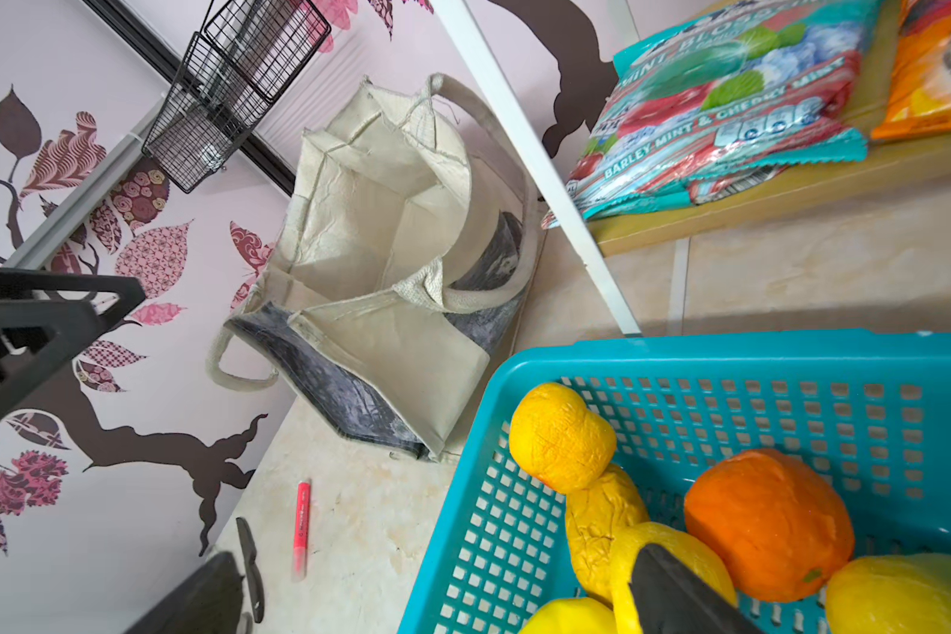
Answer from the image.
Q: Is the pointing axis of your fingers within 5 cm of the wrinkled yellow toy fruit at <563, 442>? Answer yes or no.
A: No
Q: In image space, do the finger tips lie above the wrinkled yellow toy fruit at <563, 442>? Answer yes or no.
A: No.
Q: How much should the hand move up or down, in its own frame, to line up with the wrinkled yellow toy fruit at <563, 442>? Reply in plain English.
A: Move 7.6 cm down.
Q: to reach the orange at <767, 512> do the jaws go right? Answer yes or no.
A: Yes
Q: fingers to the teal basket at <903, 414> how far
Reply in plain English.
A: Approximately 21.9 cm.
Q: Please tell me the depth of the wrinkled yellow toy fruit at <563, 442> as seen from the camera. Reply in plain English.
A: It's 24.7 cm away.
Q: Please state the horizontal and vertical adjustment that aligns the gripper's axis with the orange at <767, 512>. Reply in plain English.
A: The gripper should go 16.0 cm right and 6.9 cm down.
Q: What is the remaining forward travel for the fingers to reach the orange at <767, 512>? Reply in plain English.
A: 7.4 cm or so.
